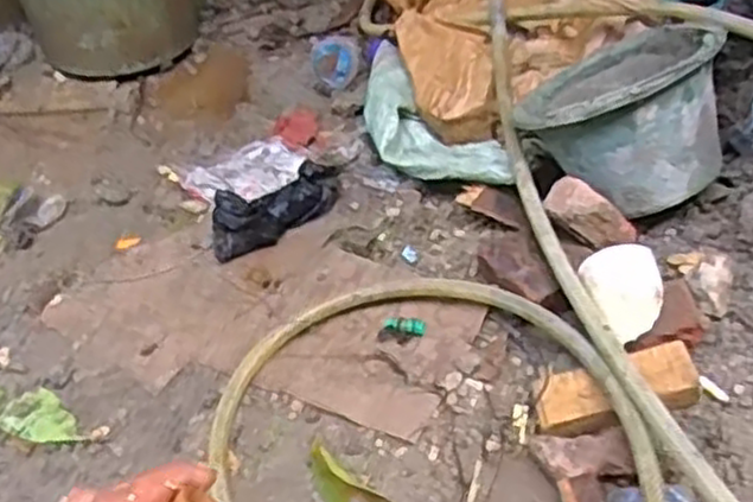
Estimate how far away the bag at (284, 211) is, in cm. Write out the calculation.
Edge pixels: (211, 229), (340, 185)
Physical size ≈ 17.9 cm
Apparent size = √((340 - 211)² + (229 - 185)²) = 136 px
Focal length ≈ 870 px
Distance from the camera = focal length × physical size / apparent size = 870 × 17.9 / 136 = 114.5 cm
